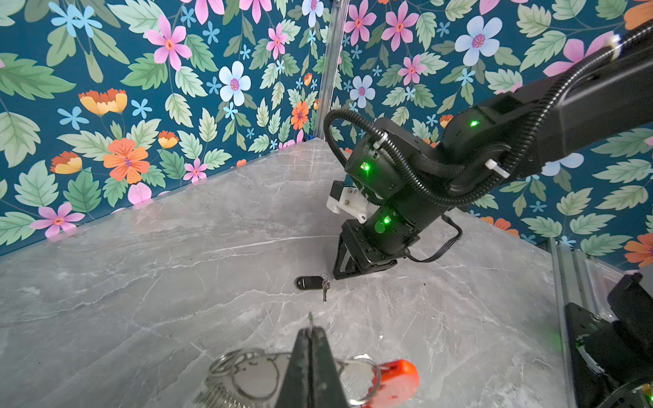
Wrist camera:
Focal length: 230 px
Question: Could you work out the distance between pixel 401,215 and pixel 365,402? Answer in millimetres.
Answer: approximately 182 millimetres

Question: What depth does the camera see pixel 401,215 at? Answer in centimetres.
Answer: approximately 27.4 centimetres

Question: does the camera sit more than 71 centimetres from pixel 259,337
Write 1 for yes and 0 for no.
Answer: 0

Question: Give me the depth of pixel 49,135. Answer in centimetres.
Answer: approximately 32.6 centimetres

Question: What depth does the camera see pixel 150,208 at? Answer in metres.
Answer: approximately 0.439 metres

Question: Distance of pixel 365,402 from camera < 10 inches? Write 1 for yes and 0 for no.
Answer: 1

